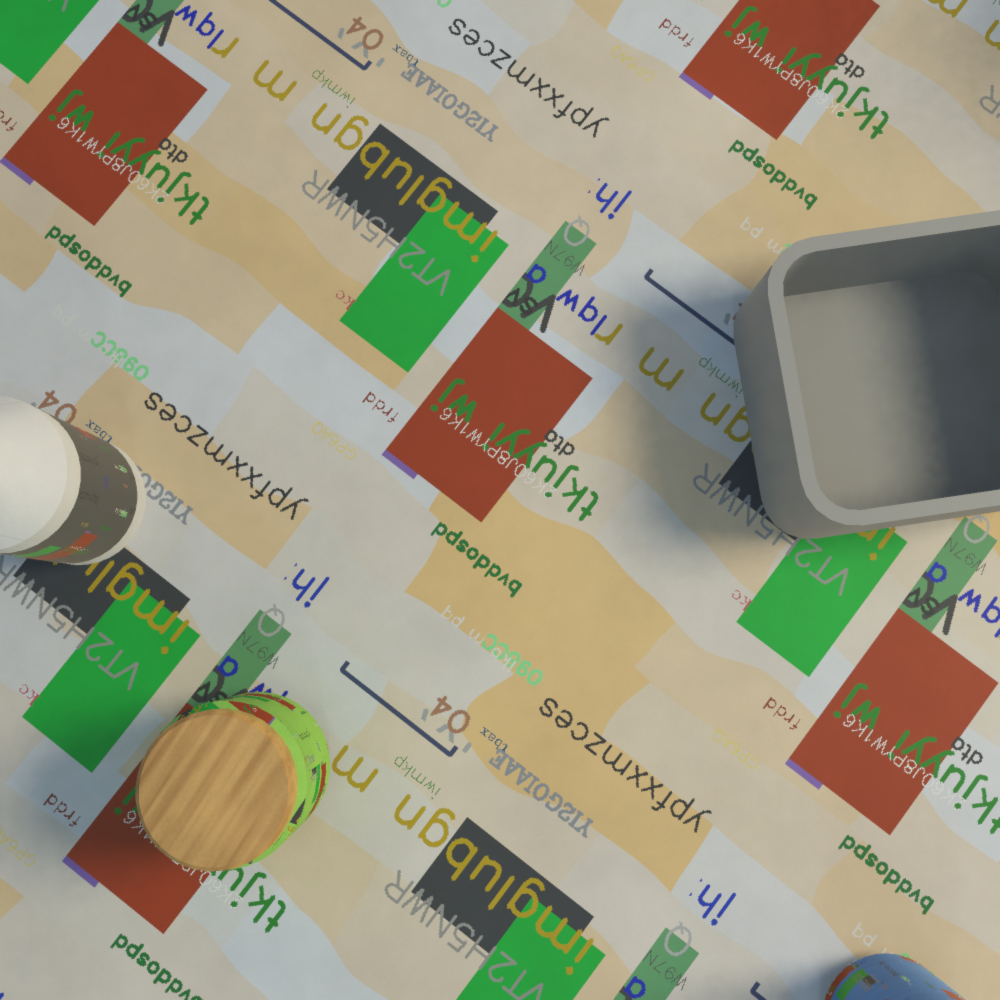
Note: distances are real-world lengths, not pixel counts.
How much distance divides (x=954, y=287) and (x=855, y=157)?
0.090 metres

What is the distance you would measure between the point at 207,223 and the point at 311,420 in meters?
0.124

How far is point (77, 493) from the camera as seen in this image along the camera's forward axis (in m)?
0.529

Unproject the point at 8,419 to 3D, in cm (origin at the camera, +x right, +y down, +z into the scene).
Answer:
(-20.9, -3.4, 50.2)

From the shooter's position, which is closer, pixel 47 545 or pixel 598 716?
pixel 47 545

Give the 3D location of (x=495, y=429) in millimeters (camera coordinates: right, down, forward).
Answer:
(-2, -38, 634)

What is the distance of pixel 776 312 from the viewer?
0.557 meters

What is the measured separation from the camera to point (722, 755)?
2.019ft

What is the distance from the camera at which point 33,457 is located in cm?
50.1

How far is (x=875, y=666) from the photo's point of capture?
621 mm

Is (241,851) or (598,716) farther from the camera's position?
(598,716)

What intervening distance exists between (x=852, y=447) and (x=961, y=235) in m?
0.121

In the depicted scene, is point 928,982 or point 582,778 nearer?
point 928,982

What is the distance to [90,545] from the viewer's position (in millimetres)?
581

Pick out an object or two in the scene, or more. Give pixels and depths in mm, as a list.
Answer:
- jar [232,780]: 515 mm

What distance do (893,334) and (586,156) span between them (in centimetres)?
19.3

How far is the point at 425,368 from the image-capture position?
0.637 meters

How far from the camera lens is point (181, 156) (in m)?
0.650
